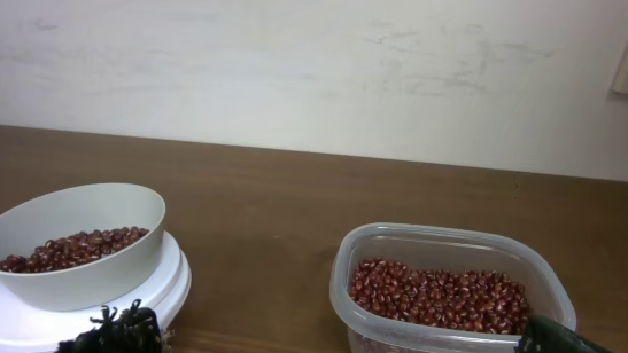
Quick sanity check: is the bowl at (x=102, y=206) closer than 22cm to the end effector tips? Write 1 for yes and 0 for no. 0
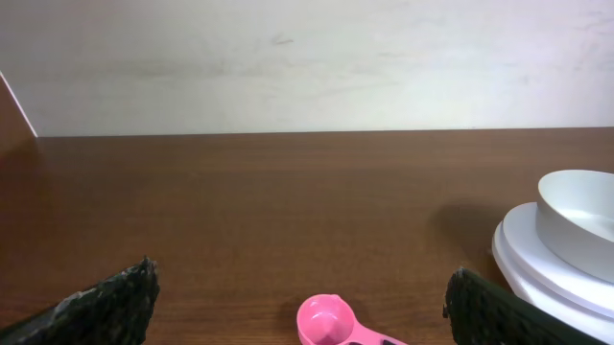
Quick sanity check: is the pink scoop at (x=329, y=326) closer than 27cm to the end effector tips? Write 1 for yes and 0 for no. 1
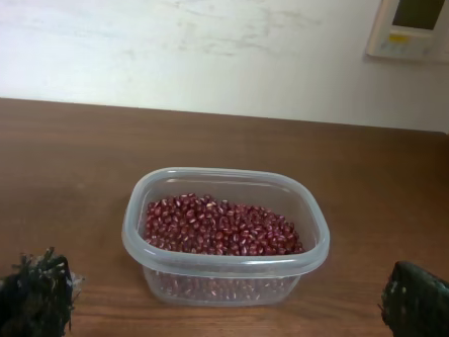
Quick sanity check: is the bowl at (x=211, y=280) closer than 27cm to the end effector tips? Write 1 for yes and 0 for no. 1
